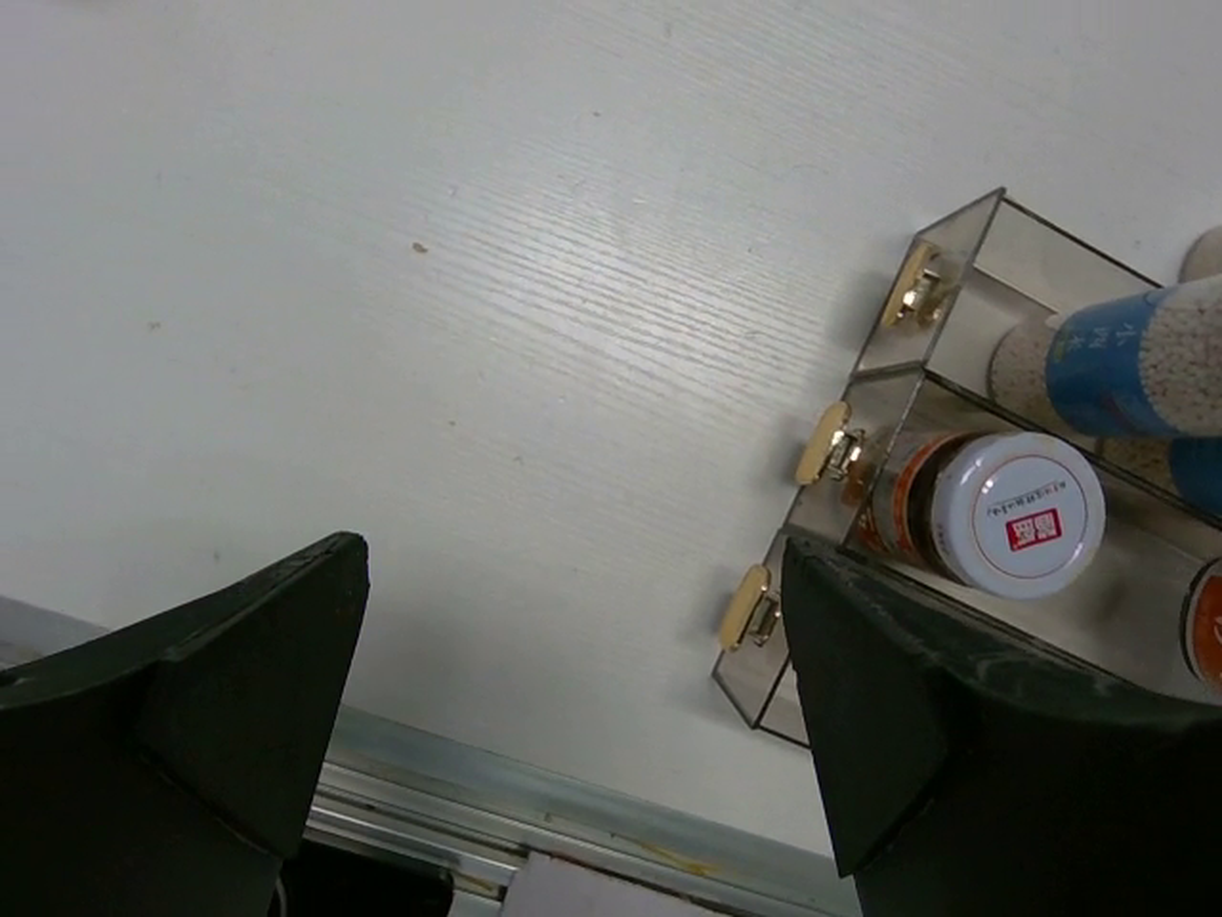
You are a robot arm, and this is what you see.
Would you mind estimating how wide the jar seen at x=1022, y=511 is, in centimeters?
5.5 cm
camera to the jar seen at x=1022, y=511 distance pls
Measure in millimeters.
267 mm
